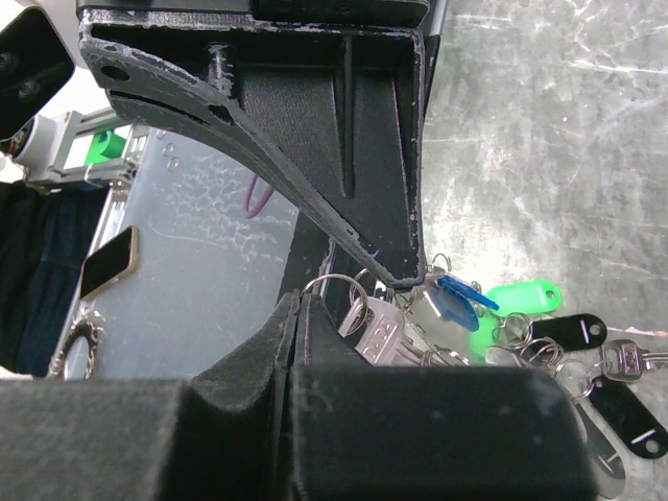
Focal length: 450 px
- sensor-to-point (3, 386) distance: 3 cm
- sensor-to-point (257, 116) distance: 14 cm
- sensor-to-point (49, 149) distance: 89 cm
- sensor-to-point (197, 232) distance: 57 cm
